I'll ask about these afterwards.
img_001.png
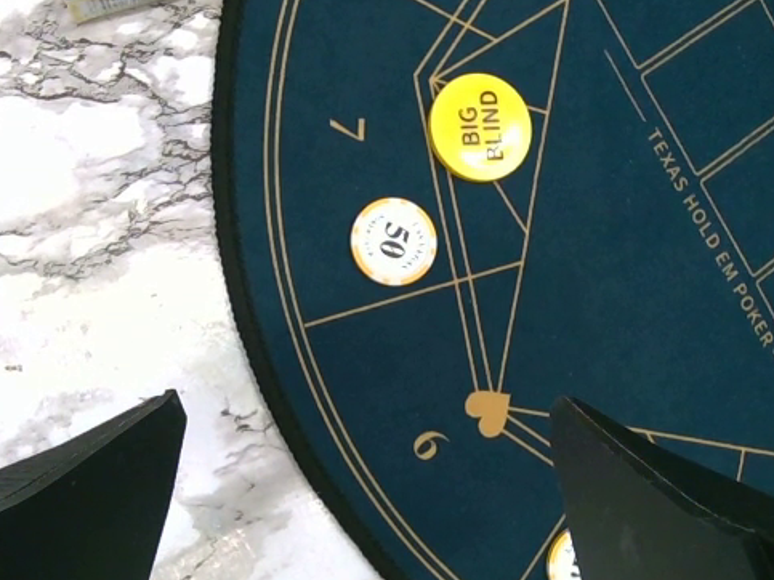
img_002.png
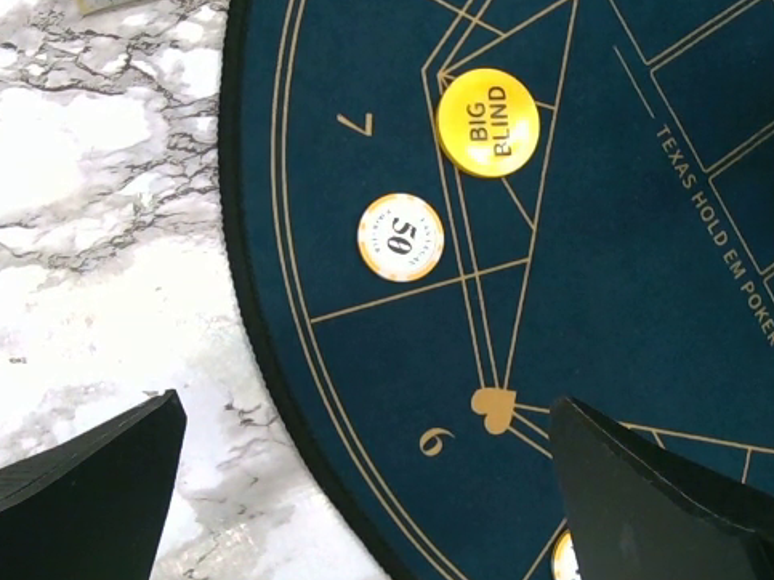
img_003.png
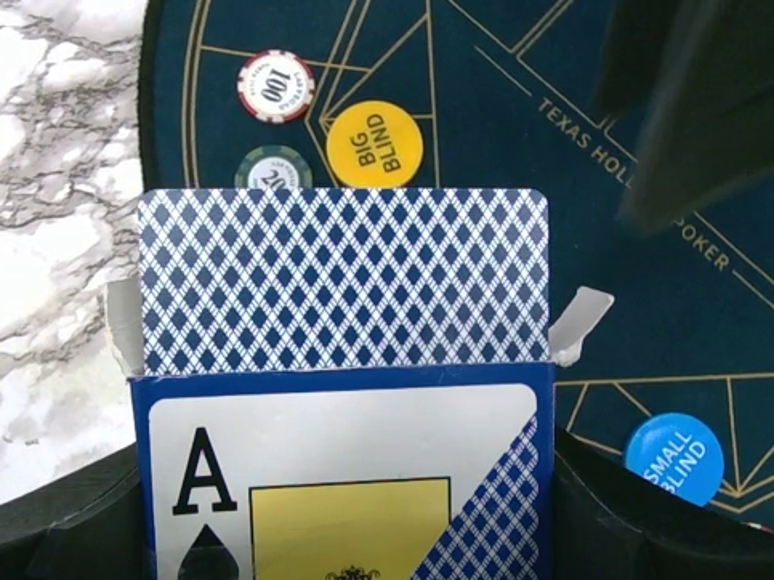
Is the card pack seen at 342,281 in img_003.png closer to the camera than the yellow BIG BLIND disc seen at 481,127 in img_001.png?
Yes
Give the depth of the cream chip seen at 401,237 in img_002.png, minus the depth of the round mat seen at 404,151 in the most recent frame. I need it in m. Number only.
-0.043
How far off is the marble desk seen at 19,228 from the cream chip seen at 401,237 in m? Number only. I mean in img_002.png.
0.160
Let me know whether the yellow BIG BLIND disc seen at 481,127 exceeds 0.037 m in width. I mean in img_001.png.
Yes
